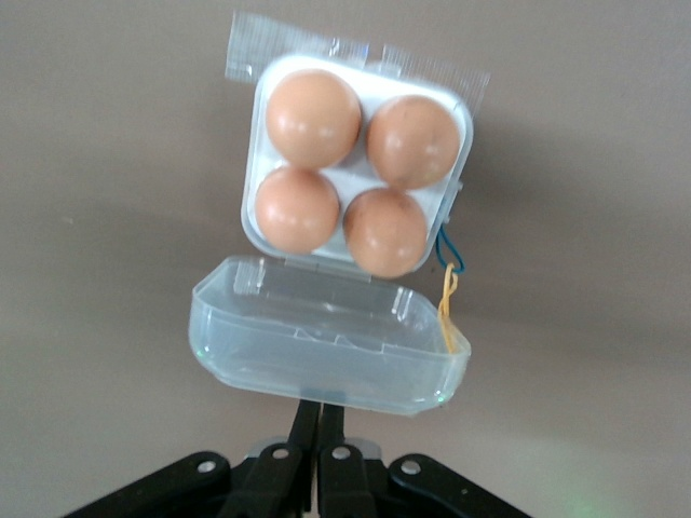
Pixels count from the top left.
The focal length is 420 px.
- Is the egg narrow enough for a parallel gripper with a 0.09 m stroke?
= Yep.
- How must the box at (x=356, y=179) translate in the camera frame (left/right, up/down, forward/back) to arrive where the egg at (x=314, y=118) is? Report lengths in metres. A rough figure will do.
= left by 0.02, up by 0.02, back by 0.03
